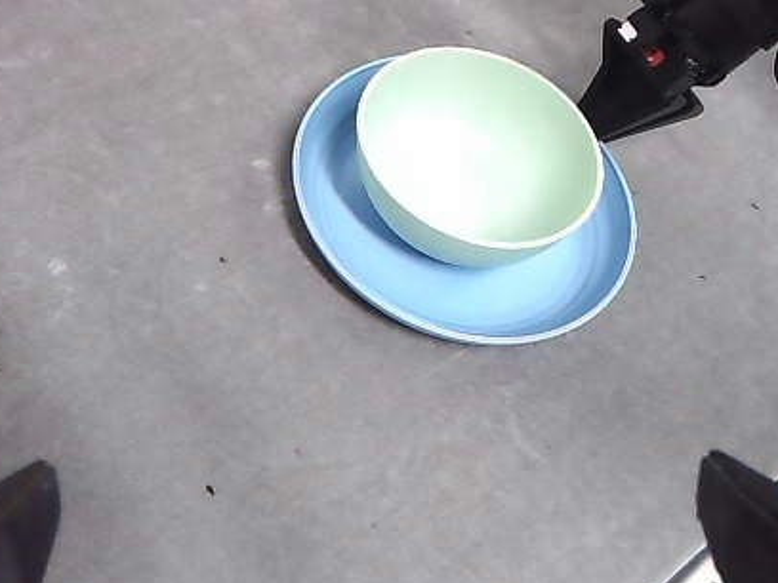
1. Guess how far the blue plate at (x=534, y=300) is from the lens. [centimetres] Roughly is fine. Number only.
47
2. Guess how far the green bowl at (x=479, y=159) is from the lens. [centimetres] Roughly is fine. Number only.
53
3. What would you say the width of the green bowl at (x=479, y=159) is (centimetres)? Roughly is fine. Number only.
13
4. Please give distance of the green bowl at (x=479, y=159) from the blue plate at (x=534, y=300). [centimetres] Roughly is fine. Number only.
10
